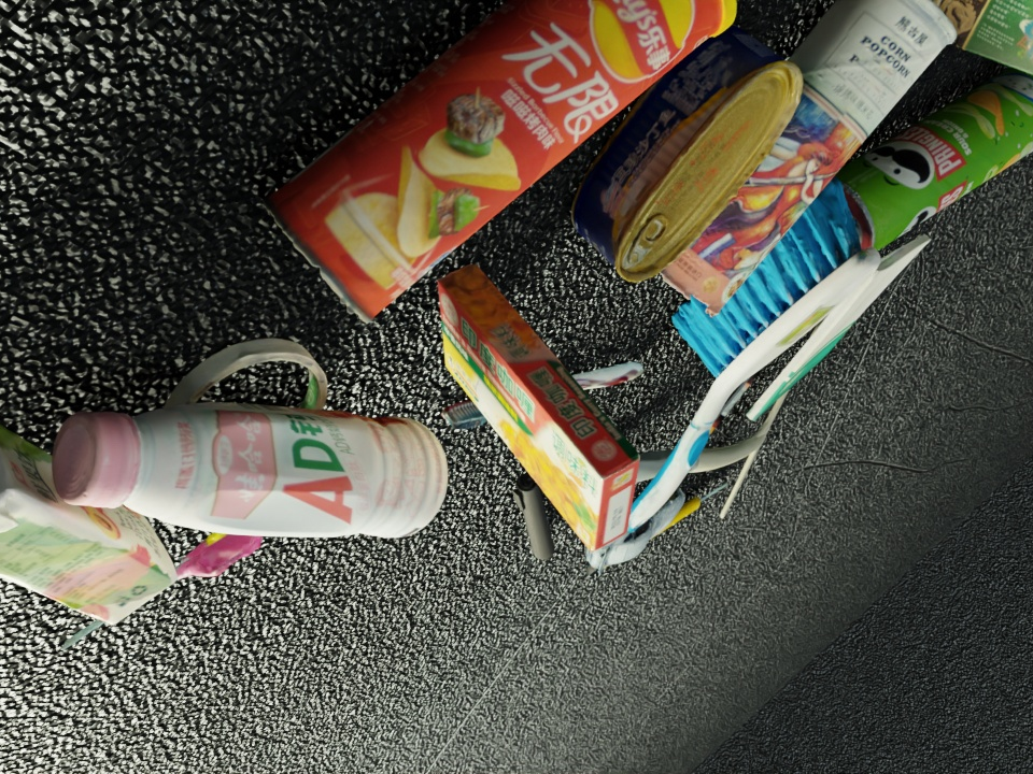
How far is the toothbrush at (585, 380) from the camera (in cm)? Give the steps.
Edge pixels: (444, 421), (643, 371)
Actual size across the view ≈ 14.3 cm
Size in pixels = √((643 - 444)² + (421 - 371)²) = 205 px
Focal length ≈ 990 px
Depth = focal length × actual size / size in pixels = 990 × 14.3 / 205 = 69.1 cm
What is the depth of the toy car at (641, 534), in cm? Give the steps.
Edge pixels: (589, 564), (685, 497)
Actual size across the view ≈ 11.4 cm
Size in pixels = √((685 - 589)² + (564 - 497)²) = 117 px
Depth = focal length × actual size / size in pixels = 990 × 11.4 / 117 = 96.5 cm
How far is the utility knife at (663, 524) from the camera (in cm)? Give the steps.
Edge pixels: (593, 570), (724, 482)
Actual size across the view ≈ 16.3 cm
Size in pixels = √((724 - 593)² + (570 - 482)²) = 158 px
Depth = focal length × actual size / size in pixels = 990 × 16.3 / 158 = 102.1 cm
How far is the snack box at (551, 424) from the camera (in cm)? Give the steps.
Edge pixels: (438, 290), (627, 519)
Actual size across the view ≈ 16.2 cm
Size in pixels = √((627 - 438)² + (519 - 290)²) = 297 px
Depth = focal length × actual size / size in pixels = 990 × 16.2 / 297 = 54.0 cm
